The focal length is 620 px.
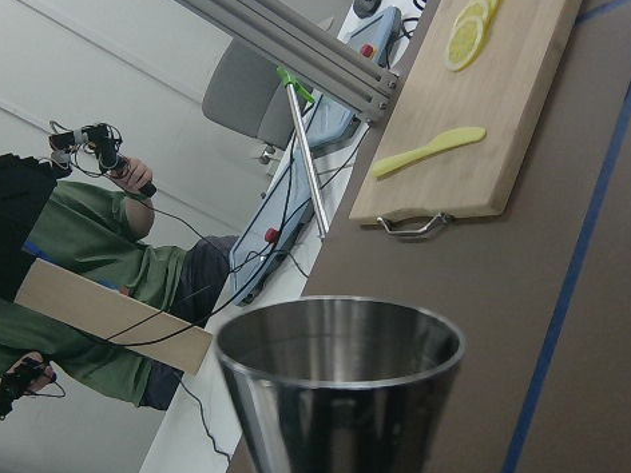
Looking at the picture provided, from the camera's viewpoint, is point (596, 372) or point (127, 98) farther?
point (127, 98)

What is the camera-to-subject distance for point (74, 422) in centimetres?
239.4

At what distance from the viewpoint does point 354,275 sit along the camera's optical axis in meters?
0.66

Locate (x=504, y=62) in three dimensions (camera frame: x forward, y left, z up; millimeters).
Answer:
(565, -170, 157)

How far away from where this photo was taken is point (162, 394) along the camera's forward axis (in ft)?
5.10

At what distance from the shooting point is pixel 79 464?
239.0cm

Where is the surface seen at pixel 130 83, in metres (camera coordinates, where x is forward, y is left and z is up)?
(2.573, 0.779, 0.644)

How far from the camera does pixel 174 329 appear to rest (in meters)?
1.29

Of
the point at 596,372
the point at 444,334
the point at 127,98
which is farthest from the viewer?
the point at 127,98

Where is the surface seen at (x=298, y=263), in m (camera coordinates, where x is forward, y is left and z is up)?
(1.086, 0.029, -0.048)

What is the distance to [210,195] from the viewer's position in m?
2.70

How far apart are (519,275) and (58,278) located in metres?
1.00

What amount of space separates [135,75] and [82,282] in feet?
5.22

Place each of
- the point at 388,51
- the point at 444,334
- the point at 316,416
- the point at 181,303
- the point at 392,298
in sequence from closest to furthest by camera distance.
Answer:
the point at 316,416 < the point at 444,334 < the point at 392,298 < the point at 388,51 < the point at 181,303

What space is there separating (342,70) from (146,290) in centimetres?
101.2

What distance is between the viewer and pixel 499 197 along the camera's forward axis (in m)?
0.49

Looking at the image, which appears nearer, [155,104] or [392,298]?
[392,298]

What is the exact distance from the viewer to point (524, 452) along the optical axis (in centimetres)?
37.5

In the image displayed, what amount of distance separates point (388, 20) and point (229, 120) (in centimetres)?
131.2

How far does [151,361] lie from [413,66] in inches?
43.49

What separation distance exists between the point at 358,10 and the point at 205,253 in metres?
0.70

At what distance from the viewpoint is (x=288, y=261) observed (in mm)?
1142

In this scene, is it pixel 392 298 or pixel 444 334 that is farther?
pixel 392 298
